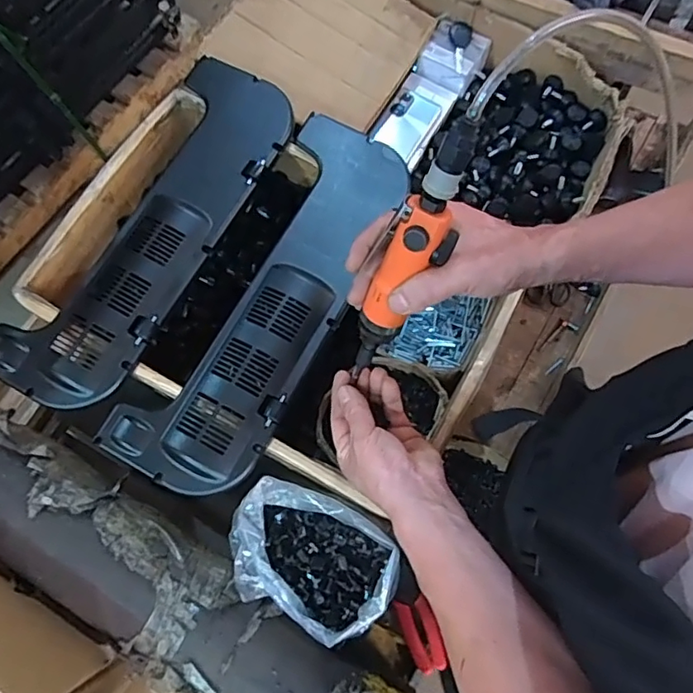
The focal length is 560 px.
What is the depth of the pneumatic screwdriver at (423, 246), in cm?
46.5
